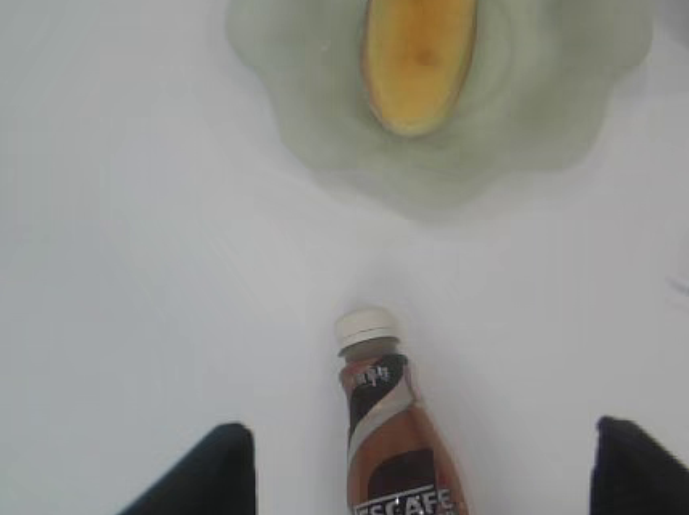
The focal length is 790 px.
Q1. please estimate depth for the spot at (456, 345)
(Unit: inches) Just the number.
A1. 17.2

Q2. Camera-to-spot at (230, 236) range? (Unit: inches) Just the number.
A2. 17.9

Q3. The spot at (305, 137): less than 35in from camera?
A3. yes

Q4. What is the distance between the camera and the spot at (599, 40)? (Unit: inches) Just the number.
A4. 16.7

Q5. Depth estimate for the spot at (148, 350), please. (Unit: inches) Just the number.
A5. 17.5

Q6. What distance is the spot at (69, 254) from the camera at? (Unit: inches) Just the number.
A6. 18.0

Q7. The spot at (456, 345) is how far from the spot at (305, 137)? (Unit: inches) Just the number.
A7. 5.5

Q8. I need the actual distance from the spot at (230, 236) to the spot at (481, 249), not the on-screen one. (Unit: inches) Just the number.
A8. 5.6

